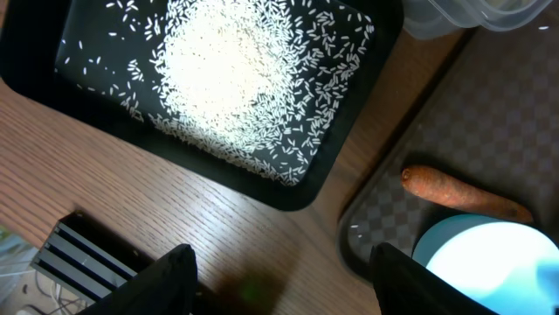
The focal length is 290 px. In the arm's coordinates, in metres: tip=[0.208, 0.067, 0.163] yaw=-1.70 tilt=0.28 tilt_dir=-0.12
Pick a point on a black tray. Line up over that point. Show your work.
Black tray: pixel (36, 21)
Where the gripper would land: (281, 162)
Gap right in the image ≈ -0.199 m
Gap up in the image ≈ 0.115 m
Image right, in the arm's axes = (cos(yaw), sin(yaw)) = (cos(-1.70), sin(-1.70)) = (-0.129, -0.992)
Image up, in the arm's axes = (-sin(yaw), cos(yaw)) = (0.992, -0.129)
Move = gap right × image right + gap up × image up = -0.199 × (-0.129, -0.992) + 0.115 × (0.992, -0.129) = (0.140, 0.183) m
Goal = tip + move = (0.208, 0.067) + (0.140, 0.183) = (0.348, 0.250) m
Distance to move = √(0.140² + 0.183²) = 0.230 m
Lined up to begin with (within 0.02 m)? 0.230 ≥ 0.02, so no
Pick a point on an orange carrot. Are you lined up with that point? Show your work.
Orange carrot: pixel (425, 182)
Where the gripper would land: (281, 162)
Gap right in the image ≈ 0.122 m
Gap up in the image ≈ -0.010 m
Image right, in the arm's axes = (cos(yaw), sin(yaw)) = (cos(-1.70), sin(-1.70)) = (-0.129, -0.992)
Image up, in the arm's axes = (-sin(yaw), cos(yaw)) = (0.992, -0.129)
Move = gap right × image right + gap up × image up = 0.122 × (-0.129, -0.992) + (-0.010) × (0.992, -0.129) = (-0.026, -0.120) m
Goal = tip + move = (0.208, 0.067) + (-0.026, -0.120) = (0.182, -0.053) m
Distance to move = √((-0.026)² + (-0.120)²) = 0.123 m
Lined up (within 0.02 m)? 0.123 ≥ 0.02, so no
